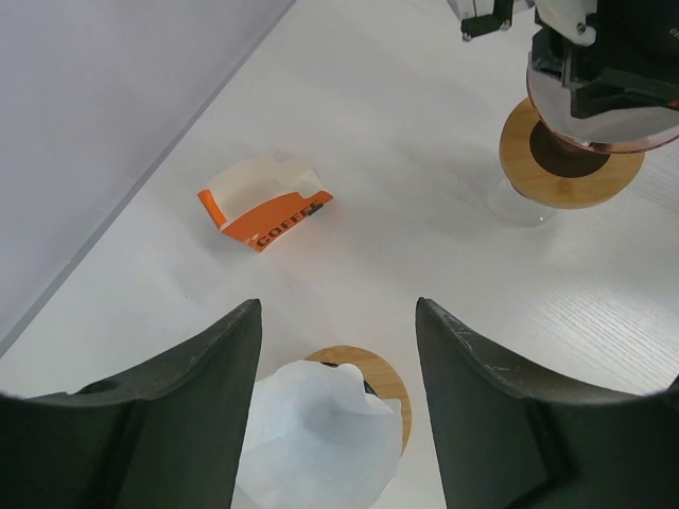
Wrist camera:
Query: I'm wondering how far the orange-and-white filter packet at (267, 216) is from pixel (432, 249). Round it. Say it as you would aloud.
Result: eight inches
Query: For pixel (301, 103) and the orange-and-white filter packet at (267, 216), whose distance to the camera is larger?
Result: pixel (301, 103)
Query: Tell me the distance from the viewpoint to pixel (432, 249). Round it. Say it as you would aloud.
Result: twenty inches
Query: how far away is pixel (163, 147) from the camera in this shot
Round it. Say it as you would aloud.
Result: twenty-five inches
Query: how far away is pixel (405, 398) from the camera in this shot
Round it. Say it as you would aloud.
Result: fourteen inches
